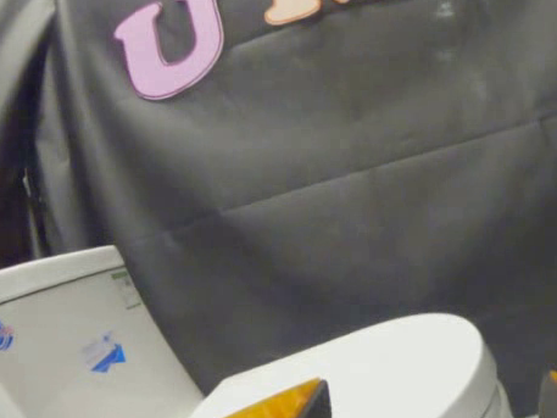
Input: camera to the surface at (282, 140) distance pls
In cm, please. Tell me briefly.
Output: Maybe 79.5 centimetres.
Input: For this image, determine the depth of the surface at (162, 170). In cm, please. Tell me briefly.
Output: It's about 88.1 centimetres away.
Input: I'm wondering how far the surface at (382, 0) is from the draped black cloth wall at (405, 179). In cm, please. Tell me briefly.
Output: ~44.9 centimetres
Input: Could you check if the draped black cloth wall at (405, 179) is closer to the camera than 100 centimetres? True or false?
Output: True
